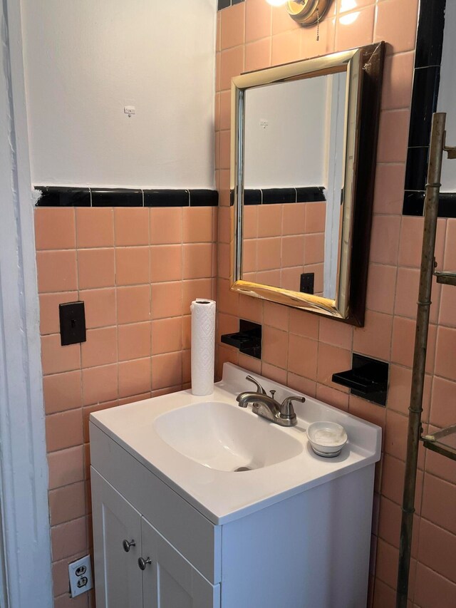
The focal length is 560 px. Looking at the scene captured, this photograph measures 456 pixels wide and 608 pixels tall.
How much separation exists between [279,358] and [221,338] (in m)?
0.20

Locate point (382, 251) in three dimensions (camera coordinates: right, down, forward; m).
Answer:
(0.34, -0.12, 1.23)

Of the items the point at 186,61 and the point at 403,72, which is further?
the point at 186,61

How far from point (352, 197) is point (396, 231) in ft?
0.41

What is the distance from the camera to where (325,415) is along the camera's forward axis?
1393 mm

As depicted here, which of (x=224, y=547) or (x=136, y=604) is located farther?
(x=136, y=604)

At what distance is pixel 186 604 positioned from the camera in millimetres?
1172

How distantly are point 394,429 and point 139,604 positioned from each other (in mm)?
761

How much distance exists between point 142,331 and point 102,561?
25.4 inches

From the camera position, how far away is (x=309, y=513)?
1186mm

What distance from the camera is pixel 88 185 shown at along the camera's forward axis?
57.7 inches

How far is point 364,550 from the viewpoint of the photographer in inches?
51.6

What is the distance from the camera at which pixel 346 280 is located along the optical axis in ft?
4.20

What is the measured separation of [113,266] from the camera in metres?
1.54

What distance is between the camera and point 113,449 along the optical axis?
1.41 m

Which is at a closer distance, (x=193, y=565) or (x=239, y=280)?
(x=193, y=565)

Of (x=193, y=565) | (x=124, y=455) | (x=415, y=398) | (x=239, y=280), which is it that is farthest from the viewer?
(x=239, y=280)

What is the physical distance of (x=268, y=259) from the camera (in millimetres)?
1526

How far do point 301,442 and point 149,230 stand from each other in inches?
28.3

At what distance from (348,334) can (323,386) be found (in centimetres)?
17

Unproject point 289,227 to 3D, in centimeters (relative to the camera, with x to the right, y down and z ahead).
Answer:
(16, -20, 145)

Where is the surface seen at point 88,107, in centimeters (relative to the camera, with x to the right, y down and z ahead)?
(-36, -51, 144)

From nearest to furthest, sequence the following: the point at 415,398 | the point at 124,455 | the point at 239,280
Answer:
the point at 415,398 < the point at 124,455 < the point at 239,280
